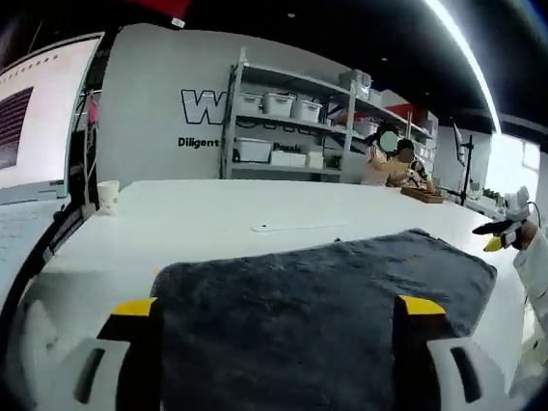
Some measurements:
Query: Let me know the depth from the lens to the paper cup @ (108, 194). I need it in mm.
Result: 412
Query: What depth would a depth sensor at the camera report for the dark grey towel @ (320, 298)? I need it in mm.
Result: 250
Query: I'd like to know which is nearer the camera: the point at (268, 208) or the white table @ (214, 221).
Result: white table @ (214, 221)
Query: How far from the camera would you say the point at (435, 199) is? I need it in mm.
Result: 1114
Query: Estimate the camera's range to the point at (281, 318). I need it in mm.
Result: 211
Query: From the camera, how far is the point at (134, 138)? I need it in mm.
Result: 1979
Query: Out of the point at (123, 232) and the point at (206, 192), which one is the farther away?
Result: point at (206, 192)
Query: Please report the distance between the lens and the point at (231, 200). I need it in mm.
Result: 670
